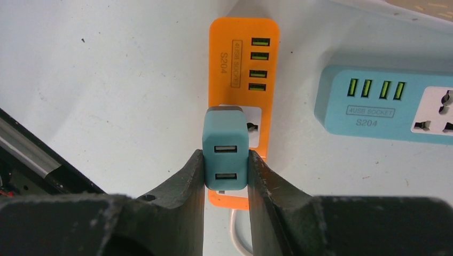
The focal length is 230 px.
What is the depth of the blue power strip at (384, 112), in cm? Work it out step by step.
Actual span ≈ 4.9 cm
Edge pixels: (382, 138), (388, 70)
Span in the image = √((388 - 382)² + (138 - 70)²) = 68 px
Depth = focal length · actual span / span in the image = 230 · 4.9 / 68 = 16.6 cm
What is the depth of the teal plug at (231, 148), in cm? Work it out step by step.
Actual span ≈ 2.5 cm
Edge pixels: (202, 148), (248, 148)
Span in the image = 248 - 202 = 46 px
Depth = focal length · actual span / span in the image = 230 · 2.5 / 46 = 12.5 cm
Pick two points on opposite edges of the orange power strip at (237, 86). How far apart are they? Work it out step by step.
Actual span ≈ 4.8 cm
Edge pixels: (209, 84), (273, 90)
Span in the image = √((273 - 209)² + (90 - 84)²) = 64 px
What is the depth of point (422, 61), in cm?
17.6
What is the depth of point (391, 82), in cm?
15.7
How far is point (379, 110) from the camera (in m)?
0.164
